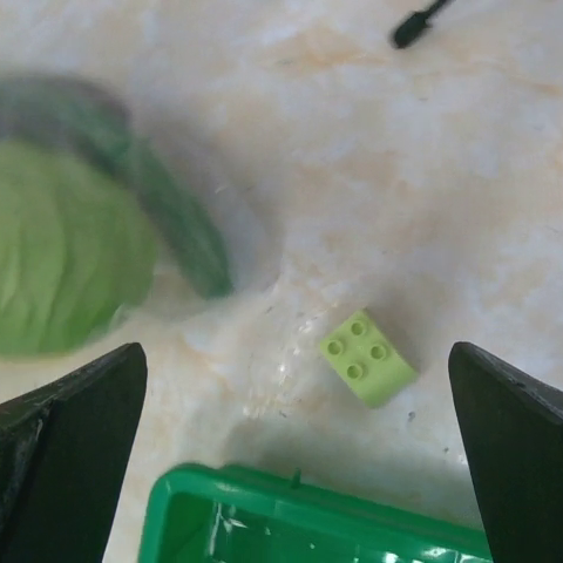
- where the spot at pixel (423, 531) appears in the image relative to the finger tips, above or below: below
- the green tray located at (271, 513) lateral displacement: 1.5 cm left
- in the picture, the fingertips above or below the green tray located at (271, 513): above
